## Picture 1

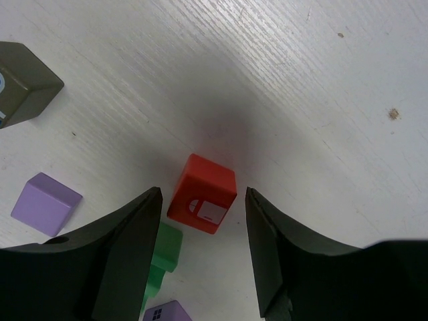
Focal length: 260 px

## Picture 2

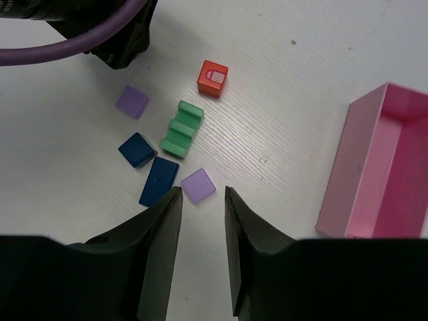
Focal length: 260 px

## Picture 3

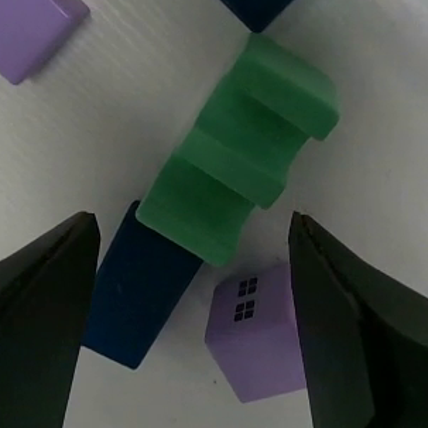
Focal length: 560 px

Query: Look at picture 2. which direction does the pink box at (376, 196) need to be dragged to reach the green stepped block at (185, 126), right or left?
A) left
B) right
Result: A) left
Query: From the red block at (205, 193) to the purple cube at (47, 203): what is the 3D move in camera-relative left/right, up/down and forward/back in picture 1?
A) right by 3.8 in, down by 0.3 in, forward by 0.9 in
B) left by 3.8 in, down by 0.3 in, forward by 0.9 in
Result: B) left by 3.8 in, down by 0.3 in, forward by 0.9 in
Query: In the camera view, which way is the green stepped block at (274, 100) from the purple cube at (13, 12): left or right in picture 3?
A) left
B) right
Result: B) right
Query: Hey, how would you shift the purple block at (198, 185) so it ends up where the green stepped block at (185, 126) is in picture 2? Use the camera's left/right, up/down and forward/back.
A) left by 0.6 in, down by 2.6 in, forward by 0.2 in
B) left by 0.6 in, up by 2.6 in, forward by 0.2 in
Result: B) left by 0.6 in, up by 2.6 in, forward by 0.2 in
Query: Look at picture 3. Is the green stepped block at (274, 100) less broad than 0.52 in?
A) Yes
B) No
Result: B) No
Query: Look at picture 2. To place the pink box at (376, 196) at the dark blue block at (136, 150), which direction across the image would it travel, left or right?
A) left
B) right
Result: A) left
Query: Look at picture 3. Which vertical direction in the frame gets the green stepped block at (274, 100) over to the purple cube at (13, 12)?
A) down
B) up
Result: B) up
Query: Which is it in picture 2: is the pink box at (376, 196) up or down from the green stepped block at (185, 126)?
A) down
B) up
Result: A) down
